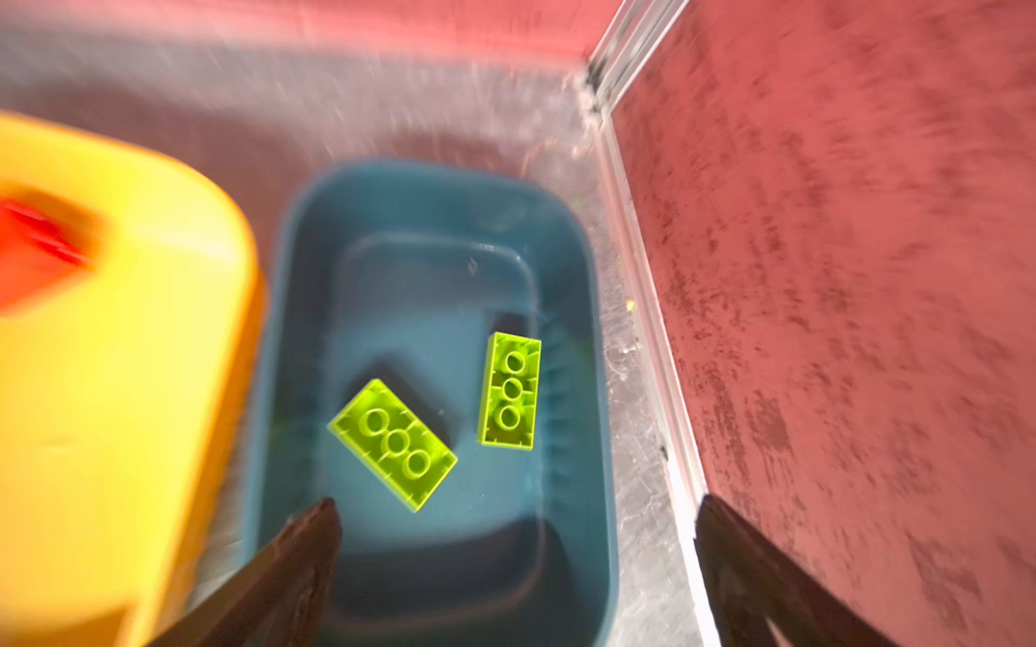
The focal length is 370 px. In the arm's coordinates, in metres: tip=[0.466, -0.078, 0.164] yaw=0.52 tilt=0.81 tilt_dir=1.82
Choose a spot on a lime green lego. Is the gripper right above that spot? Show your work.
Lime green lego: at (375, 425)
Spot straight below the gripper: (451, 476)
Offset right in the picture ≈ -0.042 m
Offset up in the picture ≈ 0.025 m
Picture right, in the arm's axes = (cos(yaw), sin(yaw)) = (cos(0.52), sin(0.52)) = (0.868, 0.497)
Picture up, in the arm's axes = (-sin(yaw), cos(yaw)) = (-0.497, 0.868)
Move = offset right × picture right + offset up × picture up = -0.042 × (0.868, 0.497) + 0.025 × (-0.497, 0.868) = (-0.049, 0.001) m
Target = tip + move = (0.466, -0.078) + (-0.049, 0.001) = (0.417, -0.077) m
Distance to move = √((-0.049)² + 0.001²) = 0.049 m
Lined up (within 0.02 m)? 0.049 ≥ 0.02, so no
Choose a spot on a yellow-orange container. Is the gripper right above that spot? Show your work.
Yellow-orange container: at (127, 351)
Spot straight below the gripper: (451, 476)
Offset right in the picture ≈ -0.169 m
Offset up in the picture ≈ 0.061 m
Picture right, in the arm's axes = (cos(yaw), sin(yaw)) = (cos(0.52), sin(0.52)) = (0.868, 0.497)
Picture up, in the arm's axes = (-sin(yaw), cos(yaw)) = (-0.497, 0.868)
Move = offset right × picture right + offset up × picture up = -0.169 × (0.868, 0.497) + 0.061 × (-0.497, 0.868) = (-0.177, -0.031) m
Target = tip + move = (0.466, -0.078) + (-0.177, -0.031) = (0.289, -0.109) m
Distance to move = √((-0.177)² + (-0.031)²) = 0.180 m
Lined up (within 0.02 m)? 0.180 ≥ 0.02, so no
